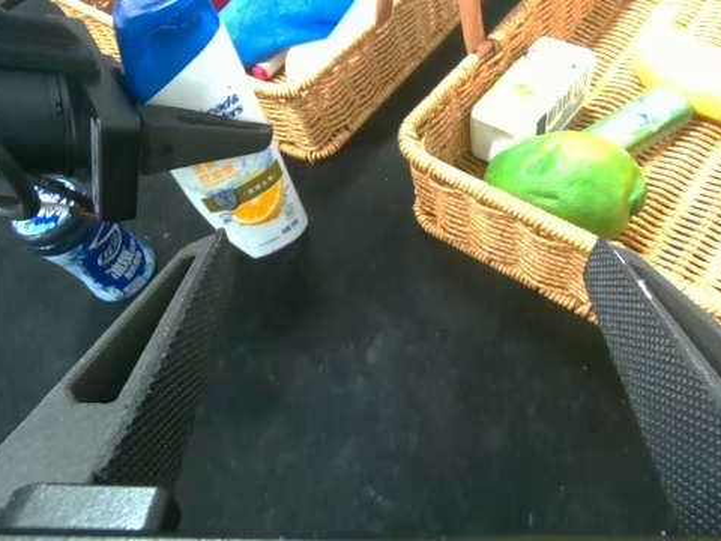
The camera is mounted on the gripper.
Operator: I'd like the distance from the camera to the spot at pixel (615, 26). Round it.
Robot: 37 cm.
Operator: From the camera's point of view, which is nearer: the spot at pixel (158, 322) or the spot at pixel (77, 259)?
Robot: The spot at pixel (158, 322).
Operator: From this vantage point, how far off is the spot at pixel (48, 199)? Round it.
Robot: 29 cm.
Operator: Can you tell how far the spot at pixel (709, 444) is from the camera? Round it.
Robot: 7 cm.
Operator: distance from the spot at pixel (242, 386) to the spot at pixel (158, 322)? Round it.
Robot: 20 cm.
